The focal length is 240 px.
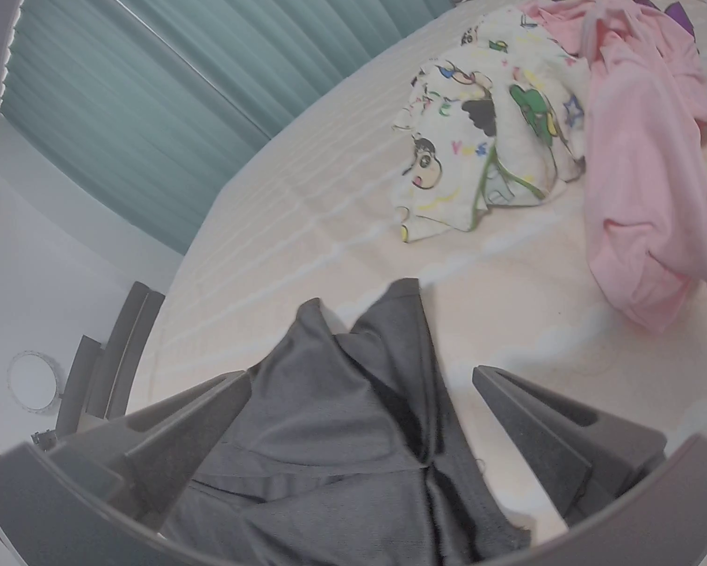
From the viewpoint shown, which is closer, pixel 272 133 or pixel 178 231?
pixel 272 133

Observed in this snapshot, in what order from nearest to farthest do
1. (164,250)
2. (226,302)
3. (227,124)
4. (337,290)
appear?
(337,290), (226,302), (227,124), (164,250)

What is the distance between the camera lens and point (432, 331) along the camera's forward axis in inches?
6.28

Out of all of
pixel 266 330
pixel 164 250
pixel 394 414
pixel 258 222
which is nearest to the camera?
pixel 394 414

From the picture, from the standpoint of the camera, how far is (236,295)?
0.371 m

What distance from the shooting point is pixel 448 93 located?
0.636ft

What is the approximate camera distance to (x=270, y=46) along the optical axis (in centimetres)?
88.8

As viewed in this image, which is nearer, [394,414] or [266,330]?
[394,414]

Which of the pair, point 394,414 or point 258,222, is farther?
point 258,222

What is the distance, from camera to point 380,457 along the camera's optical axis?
5.04 inches

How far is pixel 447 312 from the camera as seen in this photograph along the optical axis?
15.9 centimetres

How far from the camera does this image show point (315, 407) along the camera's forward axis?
17.1cm

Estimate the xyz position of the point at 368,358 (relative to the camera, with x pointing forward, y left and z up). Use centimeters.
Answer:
(16.5, -1.0, -5.2)

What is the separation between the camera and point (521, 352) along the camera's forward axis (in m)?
0.120

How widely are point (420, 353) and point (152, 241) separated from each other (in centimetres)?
279.0

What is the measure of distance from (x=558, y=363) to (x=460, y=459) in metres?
0.073

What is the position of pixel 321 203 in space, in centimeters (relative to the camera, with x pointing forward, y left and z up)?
(33.6, 4.7, 11.4)

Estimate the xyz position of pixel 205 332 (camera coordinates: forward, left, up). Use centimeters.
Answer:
(39.1, 26.3, -9.3)

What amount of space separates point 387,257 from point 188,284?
2.224 ft

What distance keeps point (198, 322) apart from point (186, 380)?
0.389 feet

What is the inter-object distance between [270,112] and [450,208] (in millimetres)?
1530

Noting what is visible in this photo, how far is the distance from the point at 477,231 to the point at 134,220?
2766mm

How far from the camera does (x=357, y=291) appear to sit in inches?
8.57
